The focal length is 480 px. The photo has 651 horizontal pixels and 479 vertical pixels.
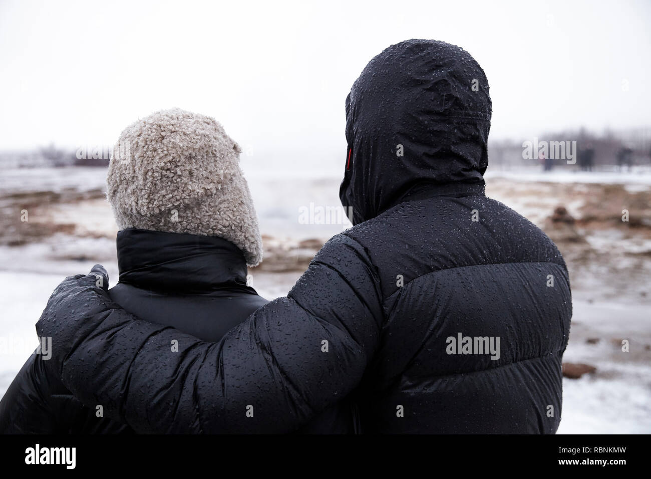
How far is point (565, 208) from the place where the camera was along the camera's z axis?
771 cm

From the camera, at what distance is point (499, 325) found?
84 centimetres

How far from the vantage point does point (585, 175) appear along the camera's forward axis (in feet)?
29.9

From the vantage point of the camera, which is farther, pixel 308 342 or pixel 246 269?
pixel 246 269

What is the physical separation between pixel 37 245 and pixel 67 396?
6.60m

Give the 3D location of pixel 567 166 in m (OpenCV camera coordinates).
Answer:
(5.09, -1.55, 10.04)

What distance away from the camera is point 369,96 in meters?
0.95

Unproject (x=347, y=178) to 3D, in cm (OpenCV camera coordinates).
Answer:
(5, -14, 110)

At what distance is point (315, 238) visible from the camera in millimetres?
6969

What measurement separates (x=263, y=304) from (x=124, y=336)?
0.99ft

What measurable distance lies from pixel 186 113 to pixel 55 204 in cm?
790

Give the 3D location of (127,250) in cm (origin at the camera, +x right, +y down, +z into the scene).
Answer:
(-42, 2, 100)

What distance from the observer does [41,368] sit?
0.99 metres

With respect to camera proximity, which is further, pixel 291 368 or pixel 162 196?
pixel 162 196

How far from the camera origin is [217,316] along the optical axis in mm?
980

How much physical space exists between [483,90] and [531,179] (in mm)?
8936

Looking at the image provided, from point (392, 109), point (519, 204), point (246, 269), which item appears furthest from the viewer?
point (519, 204)

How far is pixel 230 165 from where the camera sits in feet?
3.47

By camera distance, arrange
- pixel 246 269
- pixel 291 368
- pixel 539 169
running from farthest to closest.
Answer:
pixel 539 169 > pixel 246 269 > pixel 291 368

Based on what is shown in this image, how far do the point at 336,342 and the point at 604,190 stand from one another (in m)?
8.97

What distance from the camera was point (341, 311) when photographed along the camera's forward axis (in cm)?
79

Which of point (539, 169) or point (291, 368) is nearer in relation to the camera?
point (291, 368)

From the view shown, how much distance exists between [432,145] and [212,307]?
1.80 feet
